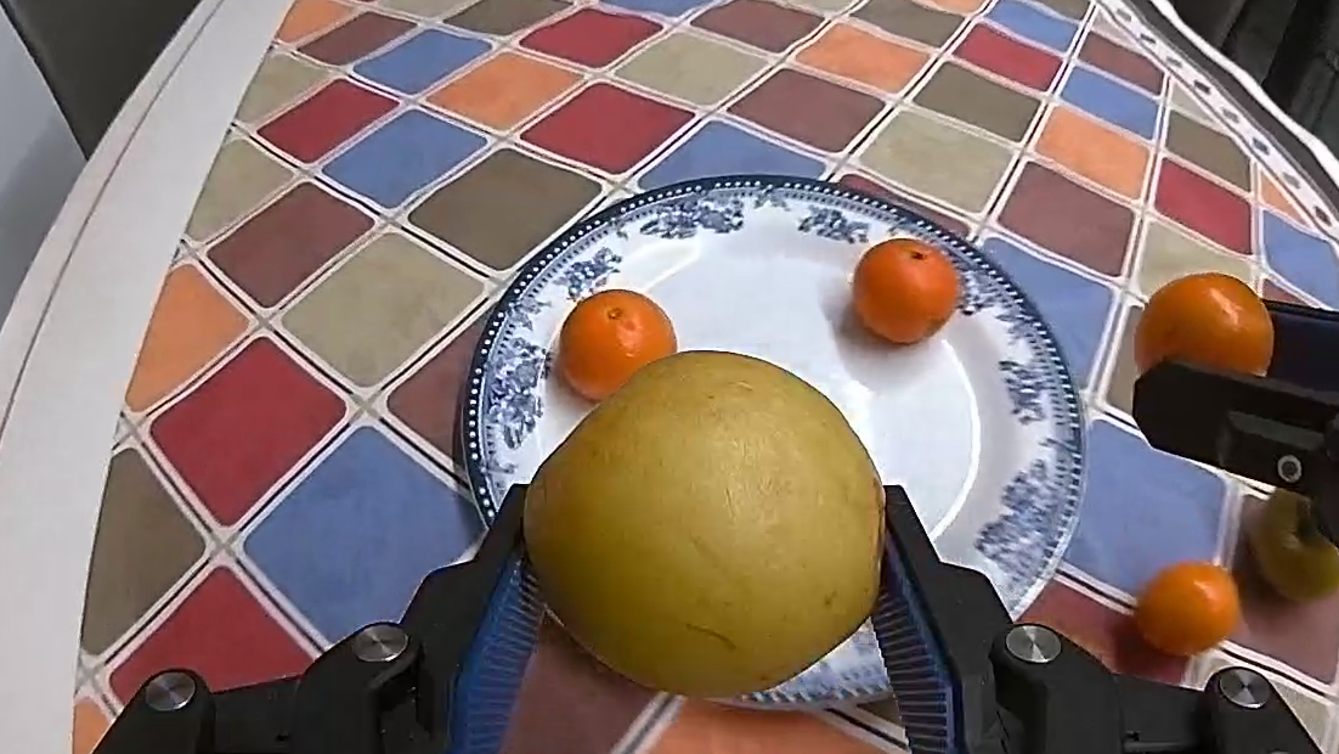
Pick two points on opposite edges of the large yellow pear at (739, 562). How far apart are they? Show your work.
Physical span ~ 4.2 cm
Endpoints: (604, 401), (819, 657)
Apparent span = sqrt((819 - 604)**2 + (657 - 401)**2) = 334 px
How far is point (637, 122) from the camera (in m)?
0.381
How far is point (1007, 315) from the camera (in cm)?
28.1
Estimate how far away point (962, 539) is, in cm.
22.3
